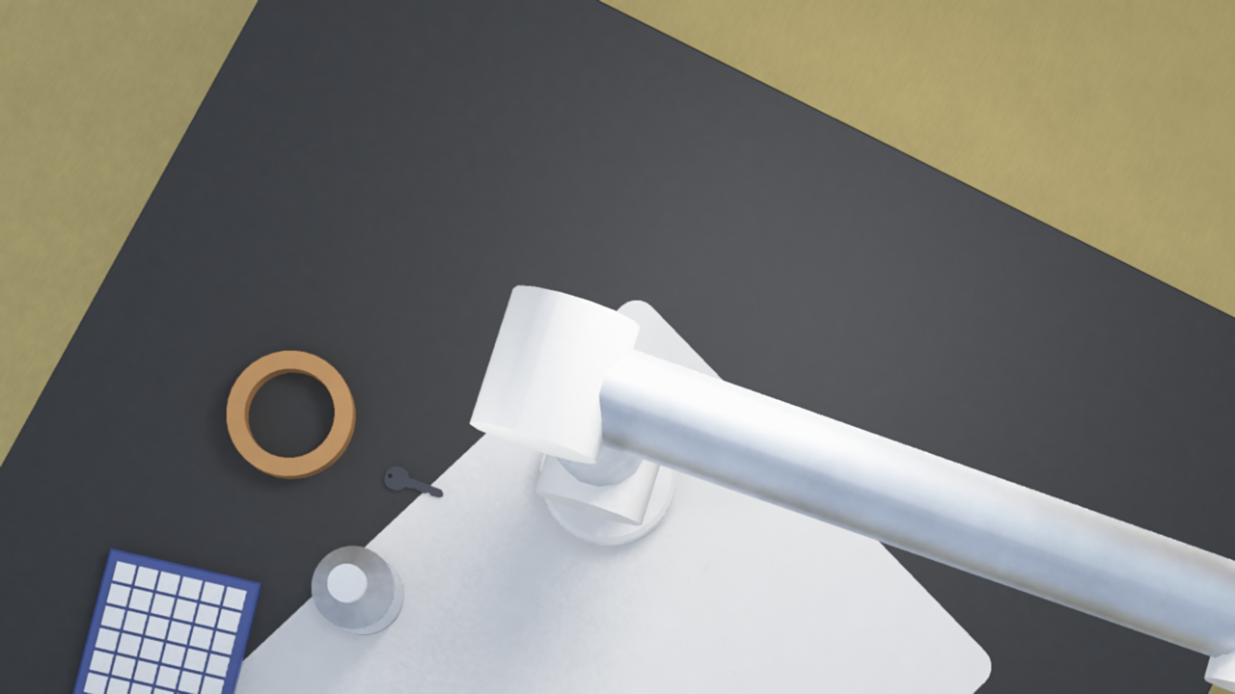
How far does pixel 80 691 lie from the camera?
2.355 metres

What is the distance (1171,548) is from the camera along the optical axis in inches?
74.40

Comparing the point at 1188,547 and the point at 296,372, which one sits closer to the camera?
the point at 1188,547

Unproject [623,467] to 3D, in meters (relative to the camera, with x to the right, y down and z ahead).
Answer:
(0.005, 0.090, 2.108)

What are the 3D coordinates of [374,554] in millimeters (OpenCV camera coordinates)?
(-195, 167, 2274)

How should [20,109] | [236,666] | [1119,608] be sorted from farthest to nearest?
[20,109], [236,666], [1119,608]

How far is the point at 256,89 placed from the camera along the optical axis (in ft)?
8.027

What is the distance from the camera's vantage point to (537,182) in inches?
95.76

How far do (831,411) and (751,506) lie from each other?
0.106 metres

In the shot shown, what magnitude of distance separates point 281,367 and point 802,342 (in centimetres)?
44.1

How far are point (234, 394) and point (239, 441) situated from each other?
4.0 cm

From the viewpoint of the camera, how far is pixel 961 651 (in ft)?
7.770

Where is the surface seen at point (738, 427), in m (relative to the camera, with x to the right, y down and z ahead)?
(0.079, 0.052, 1.838)

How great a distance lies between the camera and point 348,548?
7.457ft

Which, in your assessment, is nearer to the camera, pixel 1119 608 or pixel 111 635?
pixel 1119 608

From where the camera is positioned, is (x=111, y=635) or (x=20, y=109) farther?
(x=20, y=109)

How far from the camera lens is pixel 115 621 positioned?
7.744 feet

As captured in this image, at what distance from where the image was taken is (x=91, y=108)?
308.0 cm

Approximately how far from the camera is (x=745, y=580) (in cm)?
237.9

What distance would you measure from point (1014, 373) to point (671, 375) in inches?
25.16

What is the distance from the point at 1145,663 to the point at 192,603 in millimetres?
797

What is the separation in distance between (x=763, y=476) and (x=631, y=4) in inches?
52.48

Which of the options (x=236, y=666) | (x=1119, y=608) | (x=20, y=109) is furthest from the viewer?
(x=20, y=109)
